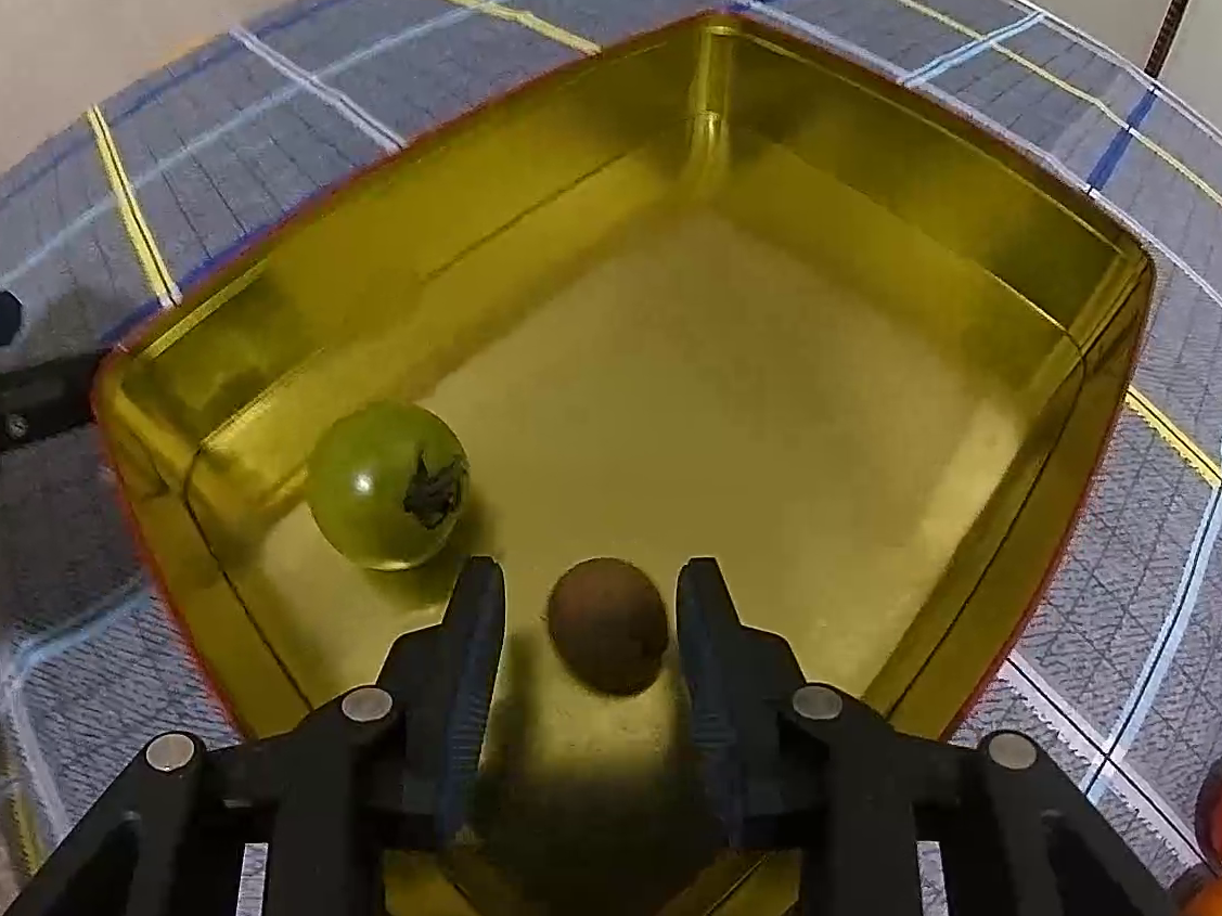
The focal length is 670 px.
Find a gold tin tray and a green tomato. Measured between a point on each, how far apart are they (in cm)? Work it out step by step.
Gold tin tray: pixel (1070, 364), depth ~ 17.2 cm
Green tomato: pixel (389, 486), depth ~ 12.8 cm
Gap in the image plane ~ 19.7 cm
Depth gap = 17.2 - 12.8 = 4.4 cm
Distance = sqrt(gap in the image plane**2 + depth gap**2) = sqrt(19.7**2 + 4.4**2) = 20.2 cm
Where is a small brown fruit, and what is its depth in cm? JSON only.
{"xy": [606, 624], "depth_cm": 13.1}
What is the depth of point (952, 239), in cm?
19.5
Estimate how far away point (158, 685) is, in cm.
13.3
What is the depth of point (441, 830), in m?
0.064
